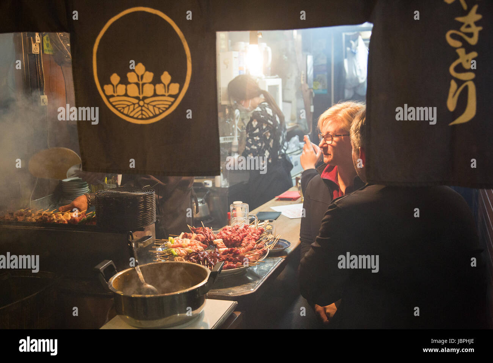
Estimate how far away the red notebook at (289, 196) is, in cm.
492.8
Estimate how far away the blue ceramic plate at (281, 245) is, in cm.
309.8
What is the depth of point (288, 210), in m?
4.359
